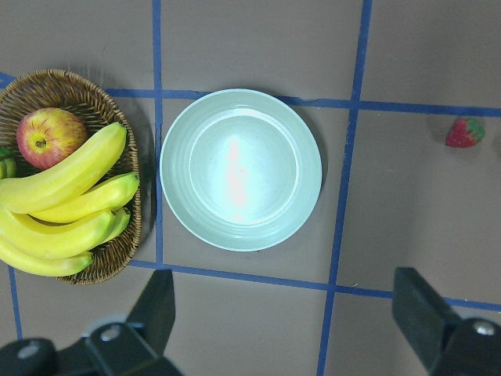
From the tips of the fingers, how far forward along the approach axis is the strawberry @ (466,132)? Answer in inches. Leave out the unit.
9.6
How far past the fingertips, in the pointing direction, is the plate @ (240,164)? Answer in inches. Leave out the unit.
11.7
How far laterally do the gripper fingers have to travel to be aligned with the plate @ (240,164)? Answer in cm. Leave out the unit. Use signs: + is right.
-3.7
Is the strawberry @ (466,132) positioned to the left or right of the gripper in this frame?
right
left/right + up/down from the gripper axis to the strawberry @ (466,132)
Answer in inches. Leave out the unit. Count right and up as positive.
[8.0, 1.9]
